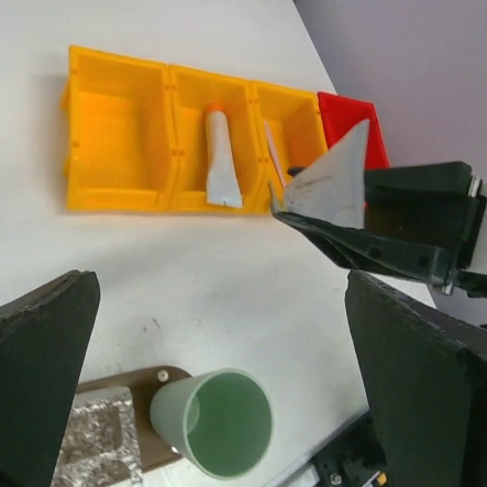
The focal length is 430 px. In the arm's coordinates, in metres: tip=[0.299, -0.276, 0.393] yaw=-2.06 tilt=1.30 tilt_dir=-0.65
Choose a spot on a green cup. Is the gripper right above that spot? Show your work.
Green cup: pixel (213, 416)
Where the gripper would land: (53, 357)
Offset right in the picture ≈ 0.159 m
Offset up in the picture ≈ -0.056 m
Picture right, in the arm's axes = (cos(yaw), sin(yaw)) = (cos(-2.06), sin(-2.06)) = (-0.470, -0.883)
Picture up, in the arm's axes = (-sin(yaw), cos(yaw)) = (0.883, -0.470)
Move = offset right × picture right + offset up × picture up = 0.159 × (-0.470, -0.883) + (-0.056) × (0.883, -0.470) = (-0.124, -0.114) m
Target = tip + move = (0.299, -0.276) + (-0.124, -0.114) = (0.175, -0.390) m
Distance to move = √((-0.124)² + (-0.114)²) = 0.168 m
Lined up (within 0.02 m)? 0.168 ≥ 0.02, so no
